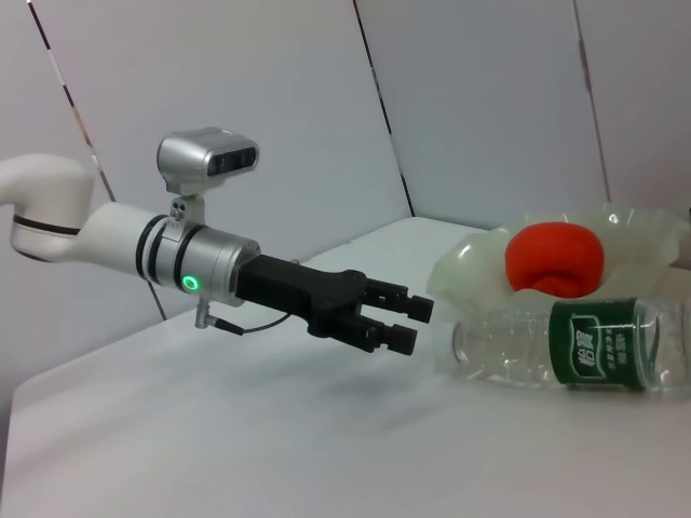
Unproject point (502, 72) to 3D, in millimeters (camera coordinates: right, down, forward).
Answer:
(164, -206, 719)

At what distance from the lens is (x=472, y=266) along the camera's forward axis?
638mm

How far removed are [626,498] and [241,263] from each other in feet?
0.99

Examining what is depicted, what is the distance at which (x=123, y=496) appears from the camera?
1.675 ft

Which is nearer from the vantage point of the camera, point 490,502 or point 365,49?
point 490,502

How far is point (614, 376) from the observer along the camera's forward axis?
1.399ft

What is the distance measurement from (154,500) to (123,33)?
1.907 ft

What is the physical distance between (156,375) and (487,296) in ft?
1.22

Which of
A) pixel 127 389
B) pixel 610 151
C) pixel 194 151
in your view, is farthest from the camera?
pixel 127 389

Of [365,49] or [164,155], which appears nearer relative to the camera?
[164,155]

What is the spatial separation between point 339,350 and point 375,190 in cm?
41.8

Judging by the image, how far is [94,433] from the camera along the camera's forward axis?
0.63 m

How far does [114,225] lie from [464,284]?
316 millimetres

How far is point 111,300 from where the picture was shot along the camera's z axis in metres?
0.88

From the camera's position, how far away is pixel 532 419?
45.1 centimetres

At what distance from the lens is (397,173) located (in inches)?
40.11

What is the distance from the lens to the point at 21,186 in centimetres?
48.9

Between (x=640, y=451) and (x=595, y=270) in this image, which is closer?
(x=640, y=451)

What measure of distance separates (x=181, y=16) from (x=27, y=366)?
0.49 meters

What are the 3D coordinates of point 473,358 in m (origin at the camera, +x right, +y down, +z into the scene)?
(0.102, 0.083, 0.553)

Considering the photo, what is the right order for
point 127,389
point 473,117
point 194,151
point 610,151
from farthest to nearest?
point 473,117 → point 127,389 → point 610,151 → point 194,151

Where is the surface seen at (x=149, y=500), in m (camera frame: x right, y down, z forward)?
(-0.153, 0.180, 0.497)

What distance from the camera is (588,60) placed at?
0.61m
